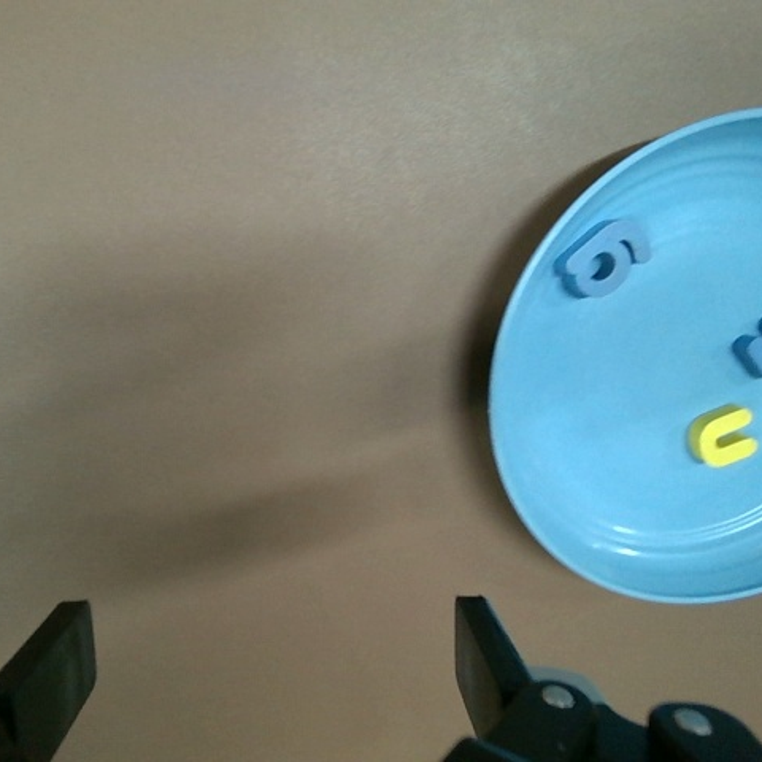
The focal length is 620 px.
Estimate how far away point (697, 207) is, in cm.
23.9
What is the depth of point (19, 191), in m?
0.225
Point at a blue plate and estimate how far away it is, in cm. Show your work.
Position in the image: (635, 475)
Opposite edges: (654, 142), (654, 599)
Size in the image = 599 - 142 = 457 px
Real size ≈ 18.5 cm
Depth = focal length * real size / size in the image = 620 * 18.5 / 457 = 25.1 cm
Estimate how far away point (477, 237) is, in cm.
24.0
